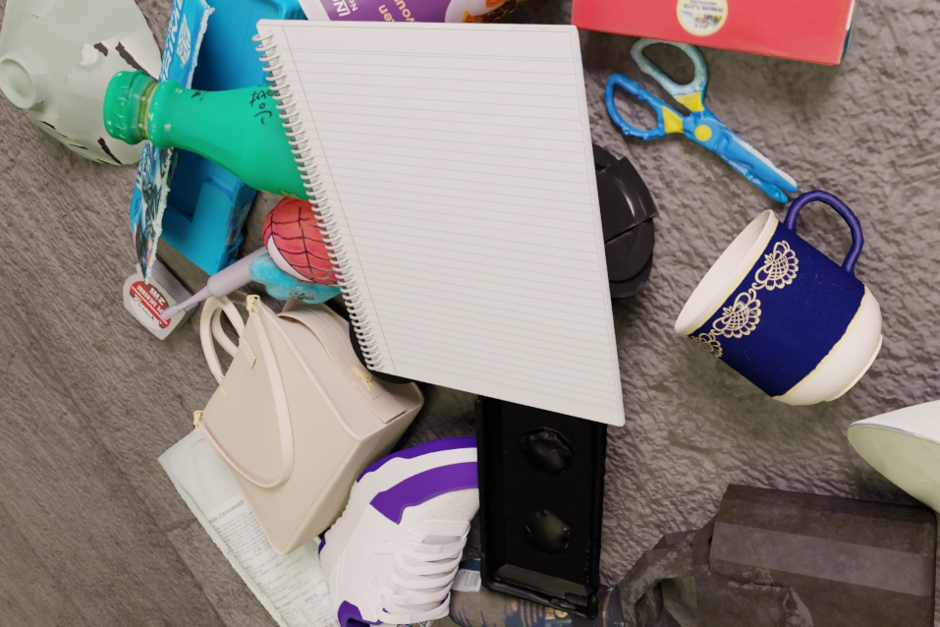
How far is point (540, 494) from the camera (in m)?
0.607
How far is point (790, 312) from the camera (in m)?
0.460
